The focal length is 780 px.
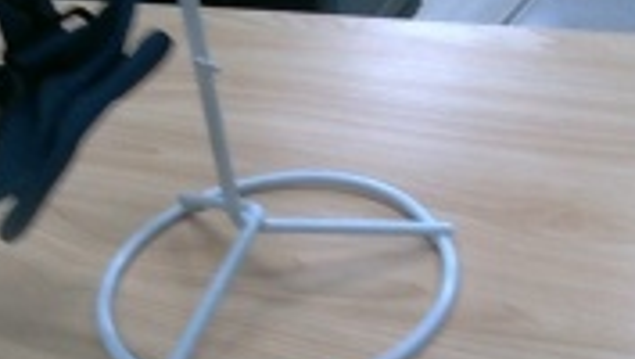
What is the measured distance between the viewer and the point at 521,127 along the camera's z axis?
14.71 inches

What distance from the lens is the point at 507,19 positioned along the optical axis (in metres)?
2.212

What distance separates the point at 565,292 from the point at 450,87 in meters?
0.171

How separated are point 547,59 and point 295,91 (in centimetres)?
13.6

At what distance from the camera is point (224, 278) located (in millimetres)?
265

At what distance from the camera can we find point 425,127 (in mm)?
384

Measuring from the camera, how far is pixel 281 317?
277mm

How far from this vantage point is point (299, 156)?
0.376 metres

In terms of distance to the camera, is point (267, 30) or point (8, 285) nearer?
point (8, 285)

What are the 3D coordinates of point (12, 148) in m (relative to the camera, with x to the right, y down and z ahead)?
(-0.102, -0.010, 0.257)

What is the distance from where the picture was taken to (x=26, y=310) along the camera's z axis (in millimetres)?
296

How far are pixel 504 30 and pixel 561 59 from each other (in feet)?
0.177

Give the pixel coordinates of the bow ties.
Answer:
(48,102)

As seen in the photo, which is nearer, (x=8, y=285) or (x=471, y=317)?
(x=471, y=317)

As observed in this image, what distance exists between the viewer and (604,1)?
2.239 m

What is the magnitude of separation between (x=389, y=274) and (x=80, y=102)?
0.414 ft

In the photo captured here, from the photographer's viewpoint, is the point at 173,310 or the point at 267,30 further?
the point at 267,30

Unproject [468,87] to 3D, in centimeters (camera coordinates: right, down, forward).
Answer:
(7.8, -4.7, 41.7)
